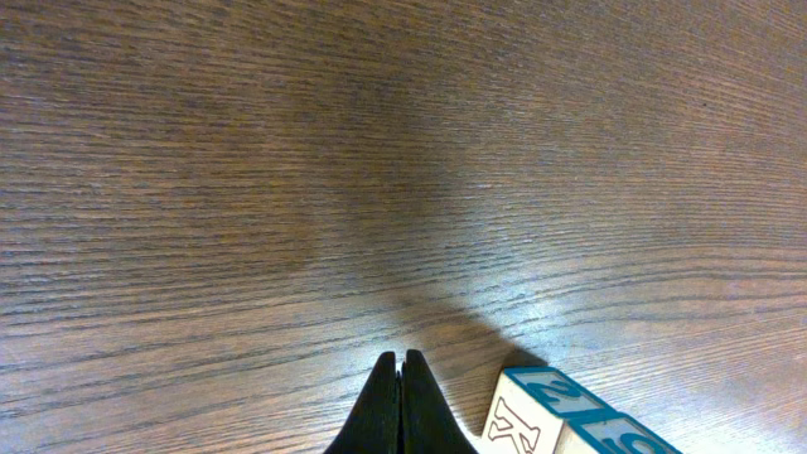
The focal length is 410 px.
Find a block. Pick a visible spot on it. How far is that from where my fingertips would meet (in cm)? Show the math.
Where the fingertips would meet: at (399, 373), depth ≈ 9.5 cm
Block: at (539, 397), depth ≈ 13.6 cm
Ahead = object depth - fingertip depth = 13.6 - 9.5 = 4.1 cm
Right of the fingertips ≈ 4.6 cm
Down from the fingertips ≈ 2.3 cm
Straight-line distance = √(ahead² + right² + down²) = √(4.1² + 4.6² + 2.3²) = 6.6 cm
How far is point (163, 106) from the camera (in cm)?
9.4
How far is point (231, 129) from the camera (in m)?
0.10
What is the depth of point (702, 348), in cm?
21.3
